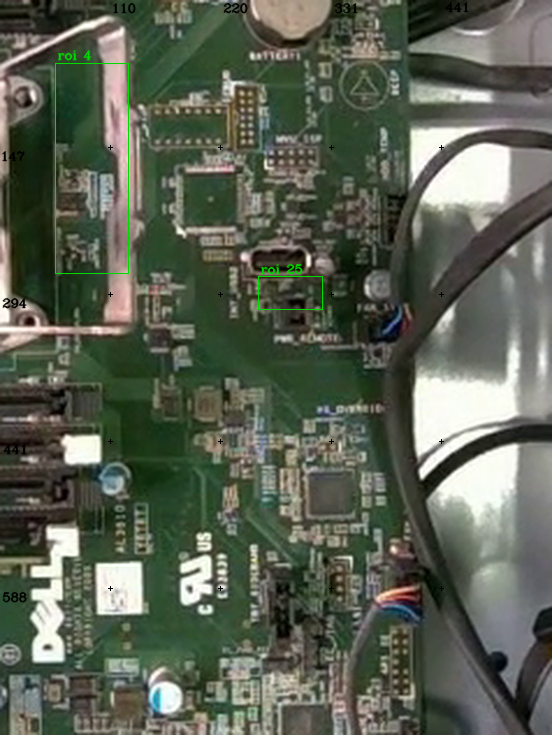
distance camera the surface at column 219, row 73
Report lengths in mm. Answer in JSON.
{"answer_mm": 225}
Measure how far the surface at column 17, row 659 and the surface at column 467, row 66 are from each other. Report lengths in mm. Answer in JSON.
{"answer_mm": 193}
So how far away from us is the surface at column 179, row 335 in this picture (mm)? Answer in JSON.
{"answer_mm": 228}
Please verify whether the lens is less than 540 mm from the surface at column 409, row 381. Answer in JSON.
{"answer": true}
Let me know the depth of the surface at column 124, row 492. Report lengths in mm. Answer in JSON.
{"answer_mm": 226}
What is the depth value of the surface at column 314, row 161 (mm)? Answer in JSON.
{"answer_mm": 230}
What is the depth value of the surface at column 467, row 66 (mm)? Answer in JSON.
{"answer_mm": 246}
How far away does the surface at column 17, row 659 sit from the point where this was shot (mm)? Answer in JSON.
{"answer_mm": 227}
